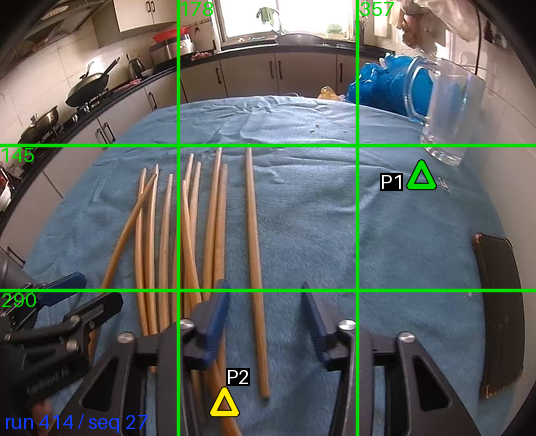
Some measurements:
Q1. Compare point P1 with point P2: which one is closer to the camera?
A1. point P2

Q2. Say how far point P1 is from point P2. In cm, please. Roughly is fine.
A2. 28

